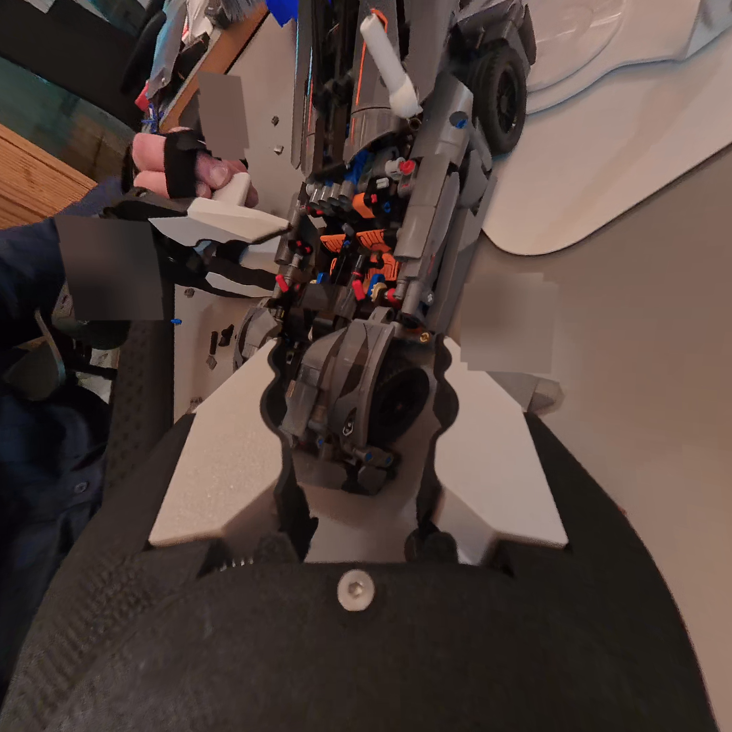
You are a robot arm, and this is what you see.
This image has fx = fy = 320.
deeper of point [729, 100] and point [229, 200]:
Point [229, 200]
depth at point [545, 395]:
0.14 m
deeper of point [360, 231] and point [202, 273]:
Point [202, 273]
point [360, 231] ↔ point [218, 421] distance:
0.13 m
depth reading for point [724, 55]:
0.14 m
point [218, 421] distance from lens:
0.09 m
